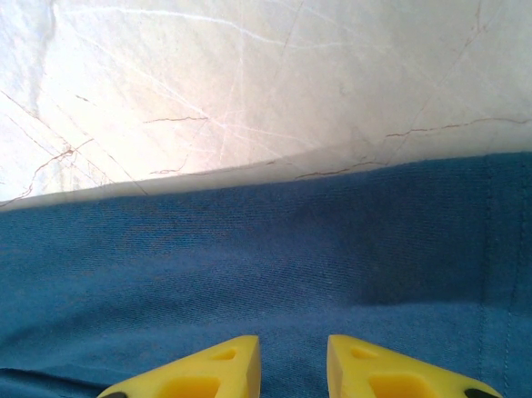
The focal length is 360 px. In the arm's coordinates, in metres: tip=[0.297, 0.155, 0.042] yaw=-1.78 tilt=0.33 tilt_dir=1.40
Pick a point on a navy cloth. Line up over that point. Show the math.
Navy cloth: pixel (446, 263)
Spot straight below the gripper: (317, 294)
Error right in the picture: about 0.035 m
Error up in the picture: about 0.018 m
Picture right, in the arm's axes = (cos(yaw), sin(yaw)) = (cos(-1.78), sin(-1.78)) = (-0.208, -0.978)
Picture up, in the arm's axes = (-sin(yaw), cos(yaw)) = (0.978, -0.208)
Move = error right * picture right + error up * picture up = 0.035 * (-0.208, -0.978) + 0.018 * (0.978, -0.208) = (0.010, -0.038) m
Target = tip + move = (0.297, 0.155) + (0.010, -0.038) = (0.307, 0.117) m
Distance to move = sqrt(0.010^2 + (-0.038)^2) = 0.039 m
Lined up already (within 0.02 m)? 0.039 >= 0.02, so no
